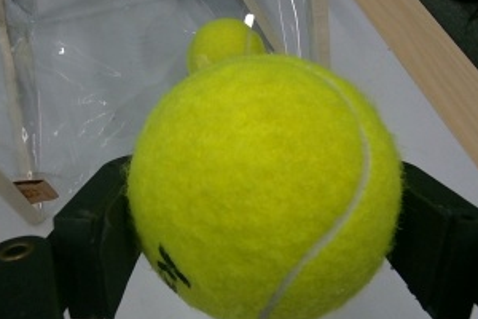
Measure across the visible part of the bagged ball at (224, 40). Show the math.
True span ≈ 5.4 cm
Edge pixels: (189, 50), (255, 32)
Apparent span = √((255 − 189)² + (50 − 32)²) = 68 px
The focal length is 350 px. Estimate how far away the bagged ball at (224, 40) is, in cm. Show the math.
Distance from the camera = focal length × true span / apparent span = 350 × 5.4 / 68 = 27.8 cm
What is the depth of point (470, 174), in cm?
29.5
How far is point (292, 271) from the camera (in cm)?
6.3
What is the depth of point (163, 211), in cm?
7.0
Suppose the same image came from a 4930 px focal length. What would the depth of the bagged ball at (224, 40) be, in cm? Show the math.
Distance from the camera = focal length × true span / apparent span = 4930 × 5.4 / 68 = 391.5 cm
